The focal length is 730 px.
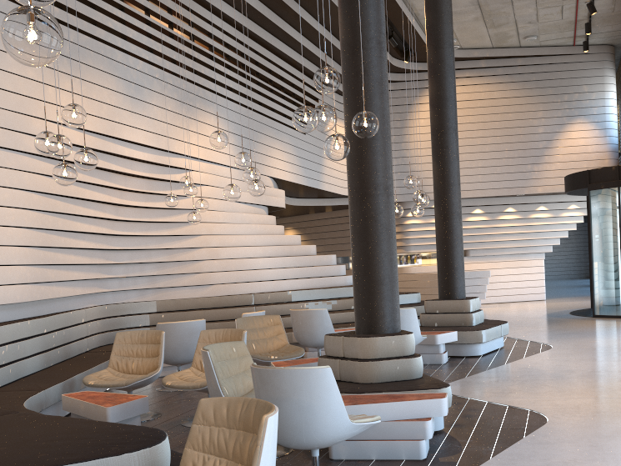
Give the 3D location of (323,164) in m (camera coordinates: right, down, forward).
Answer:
(0.30, -1.48, 16.16)

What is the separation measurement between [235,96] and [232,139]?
754 millimetres

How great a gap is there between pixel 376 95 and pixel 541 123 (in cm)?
1298

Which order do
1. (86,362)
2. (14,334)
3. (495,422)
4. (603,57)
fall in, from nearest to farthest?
(495,422) < (14,334) < (86,362) < (603,57)

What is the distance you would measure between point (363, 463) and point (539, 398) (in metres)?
2.41

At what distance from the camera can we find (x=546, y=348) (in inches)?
384

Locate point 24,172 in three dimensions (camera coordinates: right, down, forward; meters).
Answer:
(-2.74, -0.58, 7.23)

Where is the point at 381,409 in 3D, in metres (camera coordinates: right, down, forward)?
(0.46, 1.16, 4.73)

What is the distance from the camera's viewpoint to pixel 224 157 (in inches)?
449

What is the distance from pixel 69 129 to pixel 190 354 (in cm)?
269

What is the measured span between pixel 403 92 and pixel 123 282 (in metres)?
10.3

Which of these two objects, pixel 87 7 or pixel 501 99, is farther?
pixel 501 99

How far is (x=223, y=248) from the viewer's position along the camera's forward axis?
10.9 metres

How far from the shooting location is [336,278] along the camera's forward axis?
11.9 meters

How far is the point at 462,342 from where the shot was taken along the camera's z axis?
30.2ft

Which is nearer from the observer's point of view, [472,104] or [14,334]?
[14,334]

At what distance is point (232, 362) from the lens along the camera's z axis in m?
5.37

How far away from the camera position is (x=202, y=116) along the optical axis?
425 inches

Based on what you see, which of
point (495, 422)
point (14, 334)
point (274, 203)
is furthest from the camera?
point (274, 203)

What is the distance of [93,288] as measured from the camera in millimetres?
9251

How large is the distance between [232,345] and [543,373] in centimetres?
383

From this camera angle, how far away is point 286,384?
3.86 meters

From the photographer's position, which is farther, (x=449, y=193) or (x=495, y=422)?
(x=449, y=193)
